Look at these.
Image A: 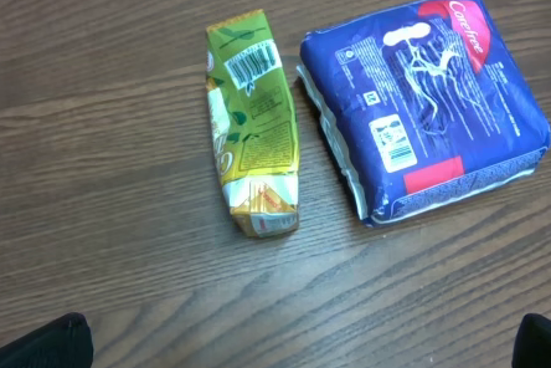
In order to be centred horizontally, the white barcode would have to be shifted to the left.
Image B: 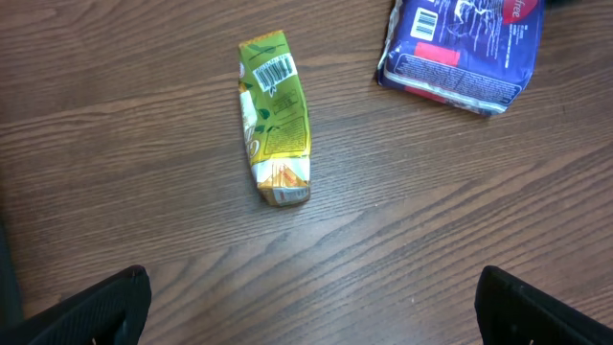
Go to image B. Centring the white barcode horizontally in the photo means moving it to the left.
